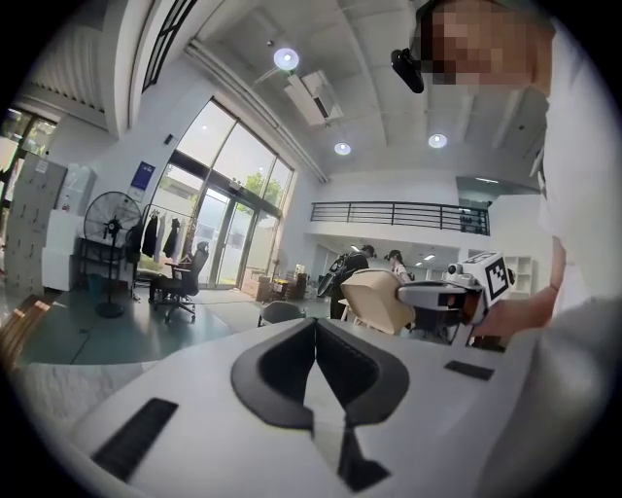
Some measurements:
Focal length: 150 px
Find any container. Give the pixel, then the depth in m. (377, 301), 0.2 m
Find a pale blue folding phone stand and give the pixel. There isn't a pale blue folding phone stand in this view.
